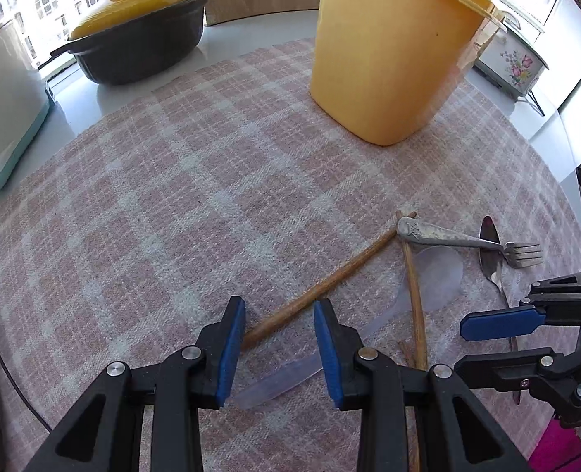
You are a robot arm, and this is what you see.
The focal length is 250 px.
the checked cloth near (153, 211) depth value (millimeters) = 138
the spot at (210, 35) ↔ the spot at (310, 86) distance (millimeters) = 194
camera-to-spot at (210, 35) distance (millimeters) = 246
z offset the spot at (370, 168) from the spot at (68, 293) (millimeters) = 62
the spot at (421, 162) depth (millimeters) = 183
